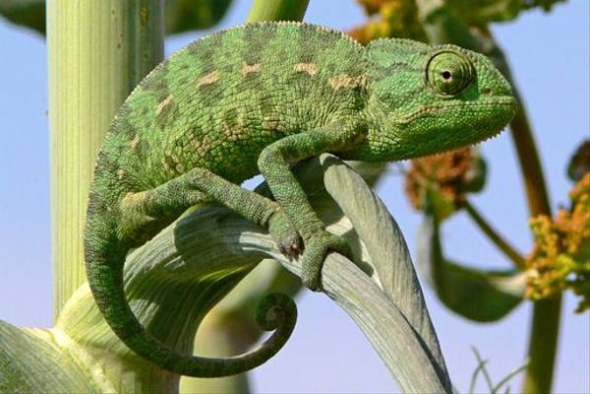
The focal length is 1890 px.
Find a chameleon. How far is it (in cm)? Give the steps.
Position in the image: (267, 134)
Endpoints: (85, 249), (462, 48)
Apparent size = √((462 - 85)² + (249 - 48)²) = 427 px
Physical size ≈ 11.5 cm
Distance = focal length · physical size / apparent size = 1890 · 11.5 / 427 = 50.9 cm
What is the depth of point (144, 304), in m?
0.528
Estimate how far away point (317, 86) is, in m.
0.508
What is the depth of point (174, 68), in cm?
52.0
